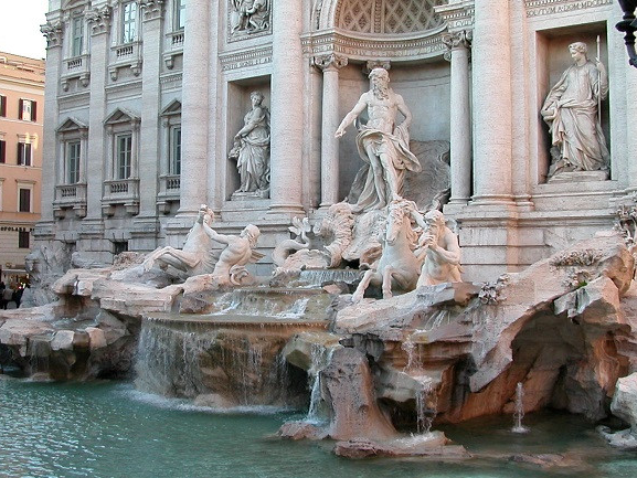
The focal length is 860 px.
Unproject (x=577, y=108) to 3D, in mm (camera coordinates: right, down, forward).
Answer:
(4831, -2426, 16078)

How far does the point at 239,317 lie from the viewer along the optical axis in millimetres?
14012

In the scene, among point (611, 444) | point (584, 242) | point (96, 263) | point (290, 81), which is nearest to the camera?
point (611, 444)

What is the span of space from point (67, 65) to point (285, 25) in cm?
1017

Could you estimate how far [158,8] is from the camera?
24030mm

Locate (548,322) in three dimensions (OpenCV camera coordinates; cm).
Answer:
(330, 120, 1240)

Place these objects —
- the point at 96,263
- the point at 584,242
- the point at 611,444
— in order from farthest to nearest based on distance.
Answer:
the point at 96,263 > the point at 584,242 > the point at 611,444

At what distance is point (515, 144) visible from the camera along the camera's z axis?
54.6ft

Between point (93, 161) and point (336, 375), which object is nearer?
point (336, 375)

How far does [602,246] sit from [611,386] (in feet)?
6.40

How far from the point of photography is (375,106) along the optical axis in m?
18.5

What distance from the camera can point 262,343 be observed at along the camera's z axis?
504 inches

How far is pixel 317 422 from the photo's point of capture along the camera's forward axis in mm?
11445

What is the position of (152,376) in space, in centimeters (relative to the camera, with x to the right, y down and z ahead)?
(-272, 227, 1420)

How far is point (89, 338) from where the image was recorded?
51.6 ft

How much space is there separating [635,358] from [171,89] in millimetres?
15650

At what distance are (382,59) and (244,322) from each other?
9.24m

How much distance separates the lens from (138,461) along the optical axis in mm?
9897

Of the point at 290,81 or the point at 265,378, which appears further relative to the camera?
the point at 290,81

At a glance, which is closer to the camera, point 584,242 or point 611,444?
point 611,444

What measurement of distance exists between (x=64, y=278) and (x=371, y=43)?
8631 millimetres

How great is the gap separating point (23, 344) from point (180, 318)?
4.13m

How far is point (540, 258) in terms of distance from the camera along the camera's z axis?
15932 millimetres
